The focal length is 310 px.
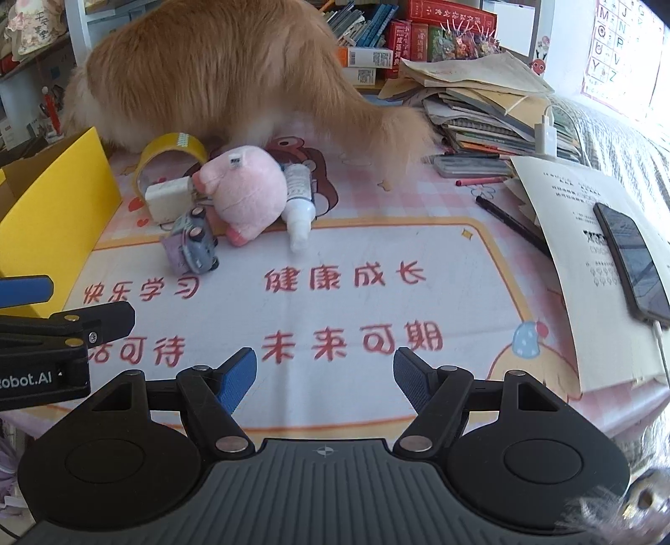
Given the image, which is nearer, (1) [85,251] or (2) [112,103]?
(1) [85,251]

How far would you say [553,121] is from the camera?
1.116 feet

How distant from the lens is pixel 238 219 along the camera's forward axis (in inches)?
10.23

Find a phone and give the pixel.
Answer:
(632, 259)

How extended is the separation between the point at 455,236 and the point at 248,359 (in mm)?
253

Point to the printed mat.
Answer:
(335, 259)

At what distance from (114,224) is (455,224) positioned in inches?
15.76

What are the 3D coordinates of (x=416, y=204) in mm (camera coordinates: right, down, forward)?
(102, -82, 328)

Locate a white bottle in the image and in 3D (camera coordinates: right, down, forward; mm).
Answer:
(298, 201), at (-23, -71, 279)

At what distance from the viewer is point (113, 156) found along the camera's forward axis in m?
0.458

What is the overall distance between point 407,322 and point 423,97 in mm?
383

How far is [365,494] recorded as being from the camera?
4.4 cm

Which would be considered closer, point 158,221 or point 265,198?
point 265,198

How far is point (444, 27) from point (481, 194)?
41.9 cm

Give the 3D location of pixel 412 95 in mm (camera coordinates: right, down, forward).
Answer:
(152, -315, 456)

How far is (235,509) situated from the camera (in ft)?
0.129

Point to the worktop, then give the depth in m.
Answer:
(426, 199), 0.336 m

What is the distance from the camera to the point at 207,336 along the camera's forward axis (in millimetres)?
225

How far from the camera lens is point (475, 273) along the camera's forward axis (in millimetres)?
263

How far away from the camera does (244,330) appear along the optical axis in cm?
22.9

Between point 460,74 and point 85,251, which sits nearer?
point 85,251
